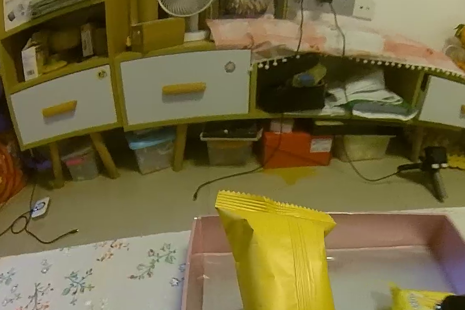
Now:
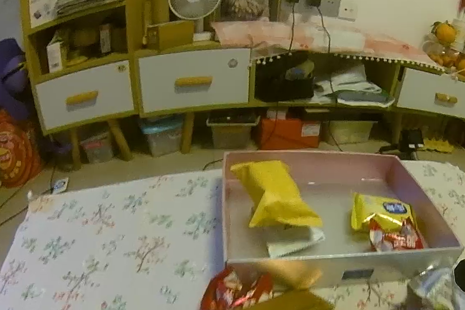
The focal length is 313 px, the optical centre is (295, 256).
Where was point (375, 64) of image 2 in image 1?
[395, 70]
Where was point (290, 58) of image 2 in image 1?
[298, 62]
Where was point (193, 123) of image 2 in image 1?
[186, 136]
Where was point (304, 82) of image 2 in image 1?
[314, 90]
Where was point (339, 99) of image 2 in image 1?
[354, 111]
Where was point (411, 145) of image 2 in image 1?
[434, 165]
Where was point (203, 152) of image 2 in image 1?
[197, 169]
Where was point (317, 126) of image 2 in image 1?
[328, 141]
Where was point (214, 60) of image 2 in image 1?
[208, 64]
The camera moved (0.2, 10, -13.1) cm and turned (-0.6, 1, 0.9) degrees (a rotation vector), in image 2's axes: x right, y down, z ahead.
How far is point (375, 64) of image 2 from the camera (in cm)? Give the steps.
In image 1: (395, 70)
Lens distortion: too large to triangulate
Estimated depth ≈ 101.9 cm
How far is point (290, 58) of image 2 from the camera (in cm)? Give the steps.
In image 1: (298, 62)
Lens distortion: too large to triangulate
Estimated depth ≈ 85.9 cm
